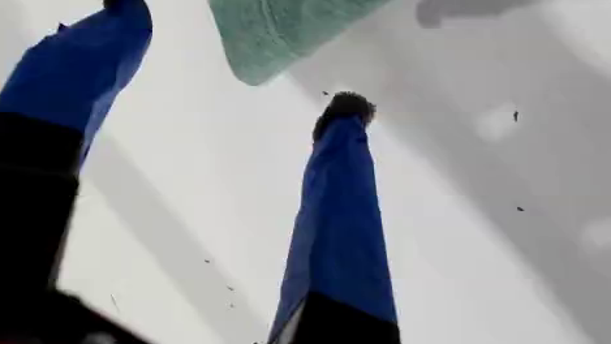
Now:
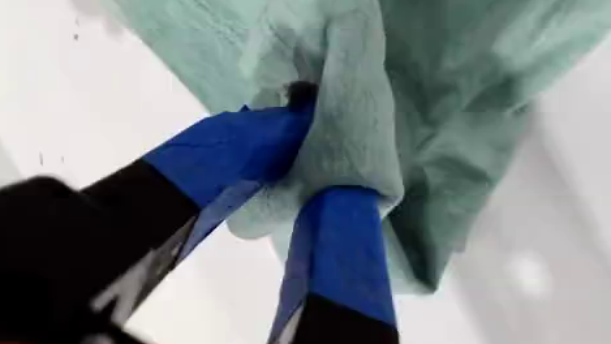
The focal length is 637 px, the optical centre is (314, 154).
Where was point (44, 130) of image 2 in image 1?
out of view
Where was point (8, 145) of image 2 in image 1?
out of view
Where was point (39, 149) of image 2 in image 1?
out of view
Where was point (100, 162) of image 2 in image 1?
out of view
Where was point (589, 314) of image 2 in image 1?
out of view
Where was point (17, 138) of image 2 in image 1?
out of view
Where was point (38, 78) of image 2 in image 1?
out of view
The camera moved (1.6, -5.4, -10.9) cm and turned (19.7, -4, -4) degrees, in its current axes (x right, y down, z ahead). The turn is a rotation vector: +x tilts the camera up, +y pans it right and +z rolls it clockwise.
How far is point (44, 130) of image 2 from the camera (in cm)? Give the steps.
Match in image 1: out of view, so can't triangulate
Depth: about 35.8 cm
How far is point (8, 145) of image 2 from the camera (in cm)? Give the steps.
Match in image 1: out of view, so can't triangulate
Depth: about 38.6 cm
